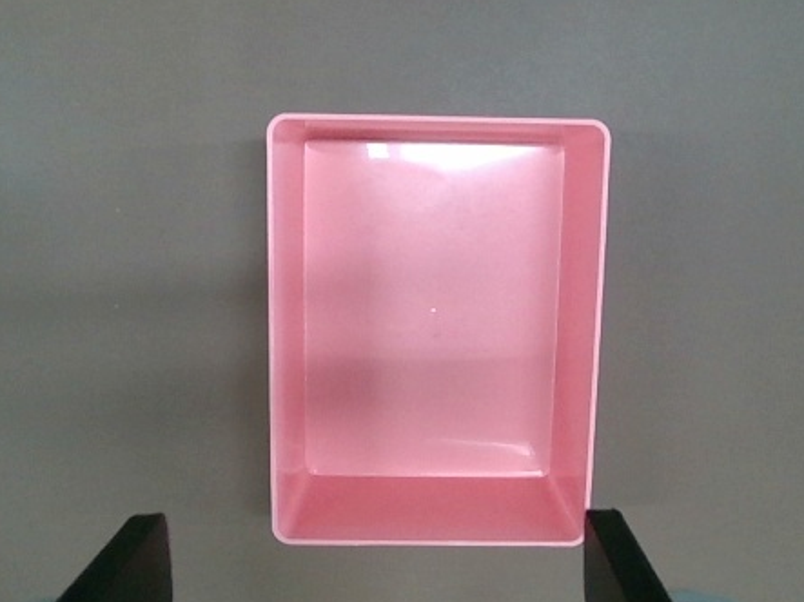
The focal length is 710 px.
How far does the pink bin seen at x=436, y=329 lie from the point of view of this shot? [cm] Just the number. 61.0
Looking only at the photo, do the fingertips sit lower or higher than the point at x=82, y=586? Higher.
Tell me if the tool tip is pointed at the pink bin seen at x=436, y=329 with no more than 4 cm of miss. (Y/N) N.
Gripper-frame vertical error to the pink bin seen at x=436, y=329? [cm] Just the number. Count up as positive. -4.5
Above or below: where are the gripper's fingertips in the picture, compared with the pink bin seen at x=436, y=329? Below.
